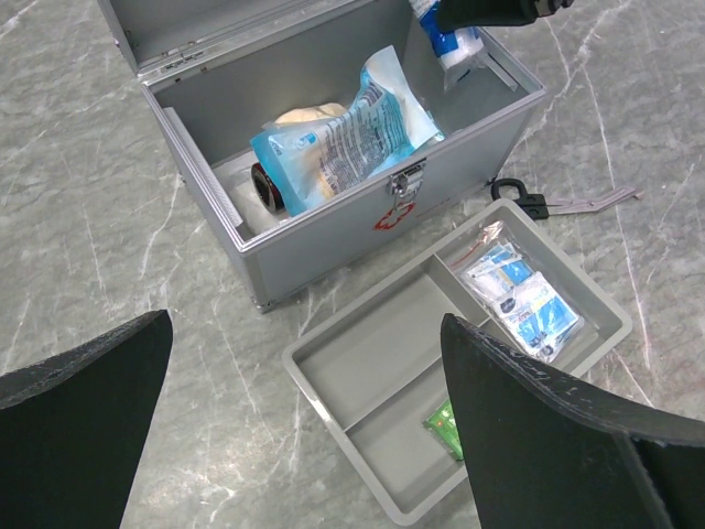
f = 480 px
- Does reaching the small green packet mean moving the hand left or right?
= right
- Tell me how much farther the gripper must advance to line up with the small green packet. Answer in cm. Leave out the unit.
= 4.9
